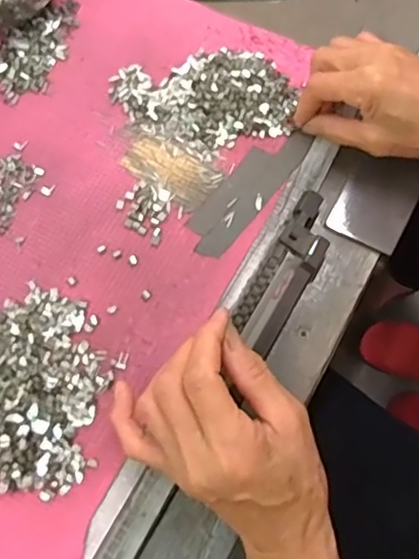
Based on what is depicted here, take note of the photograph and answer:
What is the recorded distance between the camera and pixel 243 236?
16.00 inches

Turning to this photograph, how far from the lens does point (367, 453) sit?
22.17 inches

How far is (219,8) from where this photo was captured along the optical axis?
0.46 metres

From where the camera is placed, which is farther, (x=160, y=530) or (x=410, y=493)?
(x=410, y=493)

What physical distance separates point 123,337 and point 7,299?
0.280 feet

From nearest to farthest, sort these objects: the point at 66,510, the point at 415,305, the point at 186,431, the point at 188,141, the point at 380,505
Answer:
the point at 186,431 → the point at 66,510 → the point at 188,141 → the point at 380,505 → the point at 415,305

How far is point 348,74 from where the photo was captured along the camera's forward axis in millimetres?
348

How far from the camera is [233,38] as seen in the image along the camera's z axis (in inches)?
17.64

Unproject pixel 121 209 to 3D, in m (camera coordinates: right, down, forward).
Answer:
(-0.062, -0.052, 0.418)

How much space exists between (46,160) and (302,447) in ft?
0.87

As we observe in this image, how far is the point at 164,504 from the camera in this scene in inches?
14.34

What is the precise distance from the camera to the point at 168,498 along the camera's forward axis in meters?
0.36

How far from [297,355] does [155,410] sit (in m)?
0.11

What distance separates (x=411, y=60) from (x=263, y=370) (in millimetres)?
209

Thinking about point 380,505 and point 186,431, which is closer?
point 186,431

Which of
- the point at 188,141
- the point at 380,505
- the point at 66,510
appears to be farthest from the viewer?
the point at 380,505

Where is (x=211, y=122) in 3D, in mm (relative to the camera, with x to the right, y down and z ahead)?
(2, -118, 423)

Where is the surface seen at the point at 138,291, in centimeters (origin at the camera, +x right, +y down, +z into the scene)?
(-4.7, 0.6, 40.3)

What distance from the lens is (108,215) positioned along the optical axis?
41.8 centimetres

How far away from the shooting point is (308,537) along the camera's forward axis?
33.6 centimetres

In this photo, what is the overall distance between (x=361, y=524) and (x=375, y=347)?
0.54m

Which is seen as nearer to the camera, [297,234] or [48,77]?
[297,234]

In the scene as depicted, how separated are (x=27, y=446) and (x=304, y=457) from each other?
0.17 meters
